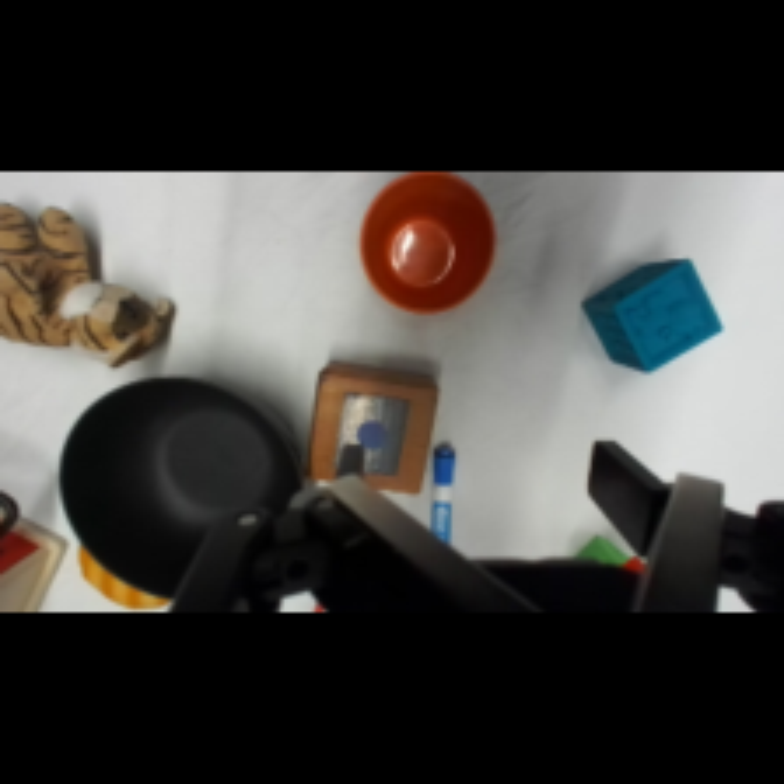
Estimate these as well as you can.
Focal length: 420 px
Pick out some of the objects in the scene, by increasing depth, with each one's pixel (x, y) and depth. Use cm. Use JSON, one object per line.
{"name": "teal cube", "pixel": [652, 316], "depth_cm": 28.2}
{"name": "tiger plush toy", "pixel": [50, 295], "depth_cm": 29.4}
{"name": "brown wooden box", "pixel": [337, 383], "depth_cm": 30.7}
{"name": "orange bowl", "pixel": [428, 239], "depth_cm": 31.8}
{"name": "blue marker", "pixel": [442, 491], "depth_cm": 35.1}
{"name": "black bowl", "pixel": [148, 470], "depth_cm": 35.6}
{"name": "green block", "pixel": [600, 551], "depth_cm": 36.5}

